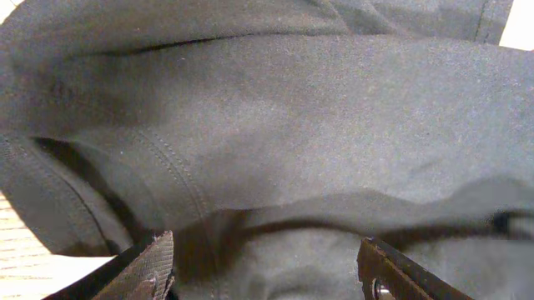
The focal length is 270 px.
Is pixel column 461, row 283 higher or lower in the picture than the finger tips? lower
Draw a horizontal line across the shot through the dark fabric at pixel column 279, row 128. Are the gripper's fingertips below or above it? below
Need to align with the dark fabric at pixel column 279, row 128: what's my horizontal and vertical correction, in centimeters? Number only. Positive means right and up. 0.7, 1.3
